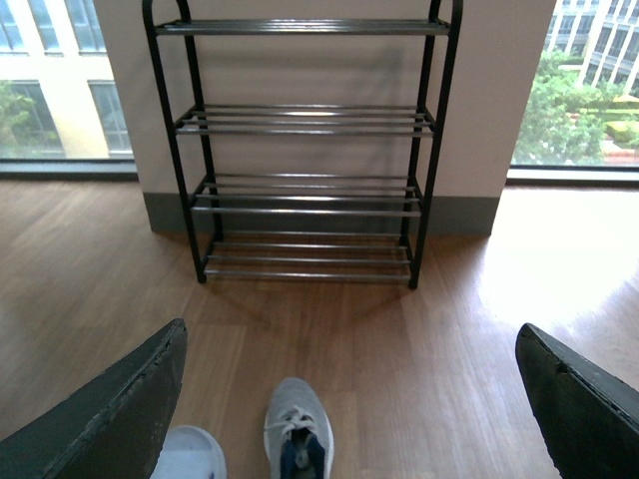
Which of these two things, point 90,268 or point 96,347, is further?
point 90,268

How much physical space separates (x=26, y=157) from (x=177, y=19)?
107.8 centimetres

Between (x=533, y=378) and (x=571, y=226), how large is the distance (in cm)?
129.4

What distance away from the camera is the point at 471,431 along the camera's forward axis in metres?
0.62

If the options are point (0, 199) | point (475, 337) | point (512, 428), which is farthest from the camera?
point (0, 199)

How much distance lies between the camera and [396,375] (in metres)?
0.71

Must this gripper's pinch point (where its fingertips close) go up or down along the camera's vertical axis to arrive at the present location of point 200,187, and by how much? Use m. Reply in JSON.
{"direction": "up", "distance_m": 0.168}

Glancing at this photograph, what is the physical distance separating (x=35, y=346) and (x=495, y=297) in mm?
953

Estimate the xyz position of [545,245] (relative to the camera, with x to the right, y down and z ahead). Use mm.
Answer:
(614, 5, 1074)

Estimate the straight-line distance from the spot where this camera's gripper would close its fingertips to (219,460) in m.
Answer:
0.57

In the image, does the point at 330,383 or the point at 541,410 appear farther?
the point at 330,383

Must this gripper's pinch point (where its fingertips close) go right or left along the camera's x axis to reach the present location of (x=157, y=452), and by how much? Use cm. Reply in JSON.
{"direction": "left", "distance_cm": 4.3}

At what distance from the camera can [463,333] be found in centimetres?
79.4

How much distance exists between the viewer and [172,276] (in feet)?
3.09

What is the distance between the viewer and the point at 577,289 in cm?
91.5

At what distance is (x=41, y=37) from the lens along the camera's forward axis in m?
1.28

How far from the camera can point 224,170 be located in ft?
3.46

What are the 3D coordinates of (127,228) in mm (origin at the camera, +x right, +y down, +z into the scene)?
(-550, -47, 1132)

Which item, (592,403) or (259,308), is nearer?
(592,403)

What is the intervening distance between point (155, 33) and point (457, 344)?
76.9cm

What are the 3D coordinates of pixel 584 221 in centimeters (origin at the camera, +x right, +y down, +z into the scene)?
(80.7, -7.1, 120.0)

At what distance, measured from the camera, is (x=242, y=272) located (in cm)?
94.3

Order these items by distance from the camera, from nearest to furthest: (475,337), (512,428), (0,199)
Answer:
(512,428) < (475,337) < (0,199)

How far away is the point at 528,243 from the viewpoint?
1.08m

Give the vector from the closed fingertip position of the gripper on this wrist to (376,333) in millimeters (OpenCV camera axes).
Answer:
(107, 157, 696)

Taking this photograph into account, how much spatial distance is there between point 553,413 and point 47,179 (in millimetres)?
1696

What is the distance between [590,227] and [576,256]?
214 millimetres
